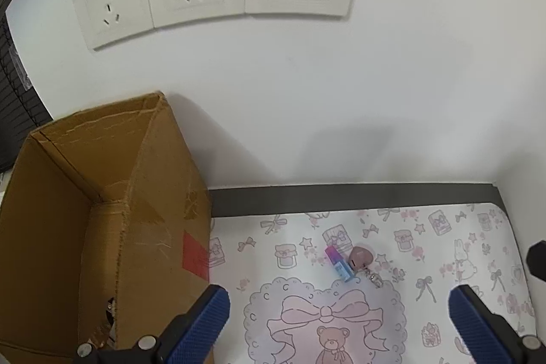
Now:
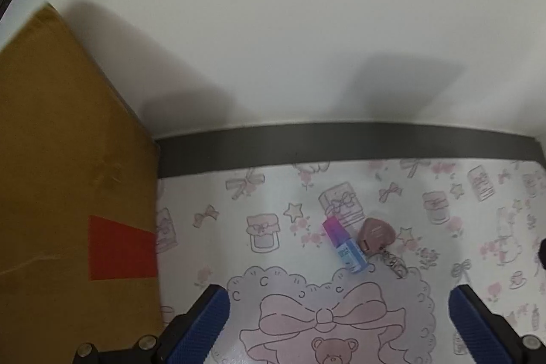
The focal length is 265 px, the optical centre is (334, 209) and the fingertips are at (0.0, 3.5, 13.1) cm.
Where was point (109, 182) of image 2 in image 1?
[192, 213]
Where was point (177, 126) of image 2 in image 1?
[225, 182]
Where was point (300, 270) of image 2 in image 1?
[310, 280]
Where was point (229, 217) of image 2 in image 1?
[263, 245]
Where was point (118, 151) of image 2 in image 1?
[195, 194]
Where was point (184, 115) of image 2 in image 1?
[230, 174]
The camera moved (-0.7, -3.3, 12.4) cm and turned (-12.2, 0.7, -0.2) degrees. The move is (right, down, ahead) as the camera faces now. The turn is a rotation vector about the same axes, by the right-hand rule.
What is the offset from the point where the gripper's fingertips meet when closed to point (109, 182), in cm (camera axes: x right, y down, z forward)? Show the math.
Same point in image 1: (192, 213)
Lens distortion: too large to triangulate
Depth ~ 14.3 cm
Right of the camera ~ -16.8 cm
Down from the camera ~ -2.0 cm
From the fingertips = (right, down, depth) - fingertips = (-16.8, -2.0, 14.3) - (0.0, 3.5, 13.1) = (-16.8, -5.5, 1.2) cm
Would the fingertips close on that exact spot? no
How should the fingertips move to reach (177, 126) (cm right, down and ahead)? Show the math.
Same point in image 1: (225, 182)
Lens distortion: too large to triangulate
Depth ~ 21.9 cm
Right of the camera ~ -15.6 cm
Down from the camera ~ -8.3 cm
From the fingertips = (right, down, depth) - fingertips = (-15.6, -8.3, 21.9) - (0.0, 3.5, 13.1) = (-15.6, -11.8, 8.8) cm
Would the fingertips close on that exact spot? no
